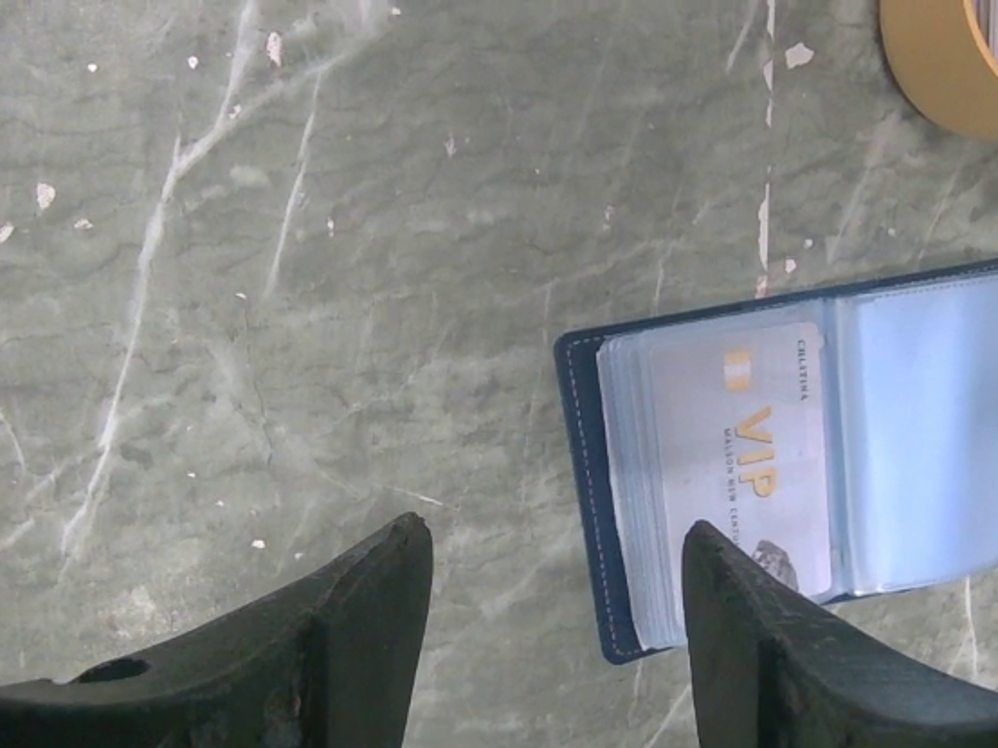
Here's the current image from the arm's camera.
How far in front of the end effector tip, along its axis, is the card holder seen at (x=935, y=386)? Answer: About 8.4 centimetres.
How far in front of the end effector tip, along its axis, is the pale VIP credit card seen at (x=739, y=415)? Answer: About 6.8 centimetres.
The card holder seen at (x=935, y=386) left of the gripper? Answer: Nope.
